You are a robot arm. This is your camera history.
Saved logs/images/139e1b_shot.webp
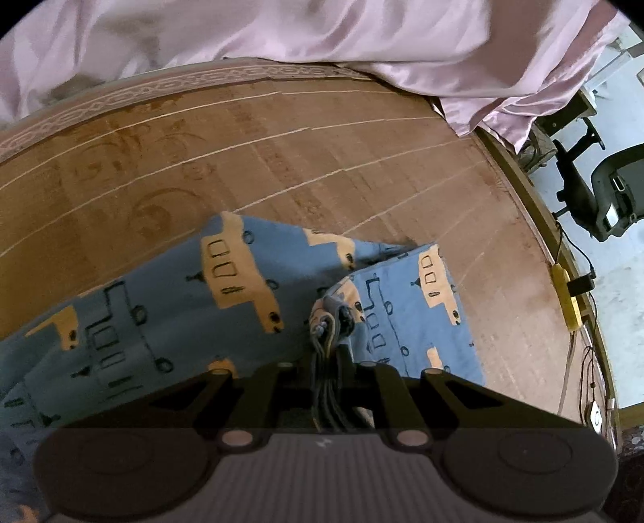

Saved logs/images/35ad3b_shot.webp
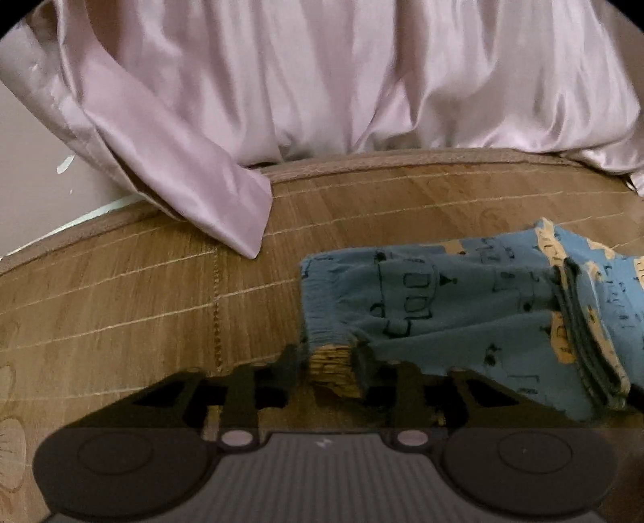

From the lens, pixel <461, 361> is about 15.8 cm away.
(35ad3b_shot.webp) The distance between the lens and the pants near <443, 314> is 18.0 cm.
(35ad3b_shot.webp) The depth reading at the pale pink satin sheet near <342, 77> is 32.2 cm.
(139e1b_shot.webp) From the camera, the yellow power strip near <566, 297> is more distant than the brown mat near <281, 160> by 25.0 cm.
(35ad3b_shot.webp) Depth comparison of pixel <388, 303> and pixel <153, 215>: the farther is pixel <153, 215>.
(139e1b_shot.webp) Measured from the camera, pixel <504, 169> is 58.8 cm away.
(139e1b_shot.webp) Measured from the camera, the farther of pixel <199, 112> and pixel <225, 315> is pixel <199, 112>.
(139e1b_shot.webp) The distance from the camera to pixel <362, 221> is 28.6 cm.
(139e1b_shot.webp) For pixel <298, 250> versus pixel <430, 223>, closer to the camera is pixel <298, 250>.
